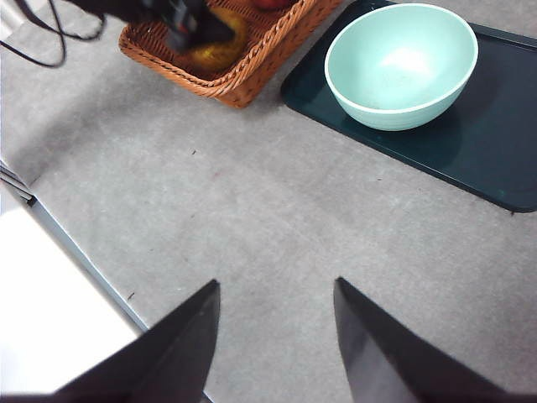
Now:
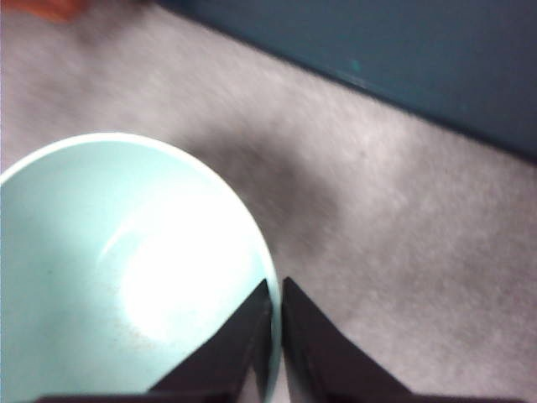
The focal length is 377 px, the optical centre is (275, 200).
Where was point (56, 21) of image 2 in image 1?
[236, 108]
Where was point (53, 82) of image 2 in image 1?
[229, 135]
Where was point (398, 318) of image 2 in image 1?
[387, 255]
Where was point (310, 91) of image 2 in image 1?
[357, 149]
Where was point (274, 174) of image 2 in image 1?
[333, 184]
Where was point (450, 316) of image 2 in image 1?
[414, 257]
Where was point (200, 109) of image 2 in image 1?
[301, 153]
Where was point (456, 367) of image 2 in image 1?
[413, 281]
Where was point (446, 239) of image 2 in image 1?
[416, 221]
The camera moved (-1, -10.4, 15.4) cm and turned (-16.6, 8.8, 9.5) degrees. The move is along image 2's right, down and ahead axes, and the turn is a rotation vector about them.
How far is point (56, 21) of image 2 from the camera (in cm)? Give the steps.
Same point in image 1: (236, 108)
Lens distortion: small
Without the rotation = (236, 108) rotated by (16.6, -8.8, -9.5) degrees = (140, -11)
Disparity in x = 140 − 56 = 84 px
Pixels from centre = 140 − 275 = -135 px
Depth = (focal length × move right − pixels from centre × move ahead) ÷ disparity = (377 × (-1) − (-135) × 15.4) ÷ 84 = (-377 − (-2079)) ÷ 84 = 1702 ÷ 84 = 20.3 cm
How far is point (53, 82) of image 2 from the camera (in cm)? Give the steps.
Same point in image 1: (229, 135)
Lens distortion: small
Without the rotation = (229, 135) rotated by (16.6, -8.8, -9.5) degrees = (139, 24)
Disparity in x = 139 − 53 = 86 px
Pixels from centre = 139 − 275 = -136 px
Depth = (focal length × move right − pixels from centre × move ahead) ÷ disparity = (377 × (-1) − (-136) × 15.4) ÷ 86 = (-377 − (-2094.4)) ÷ 86 = 1717.4 ÷ 86 = 20.0 cm
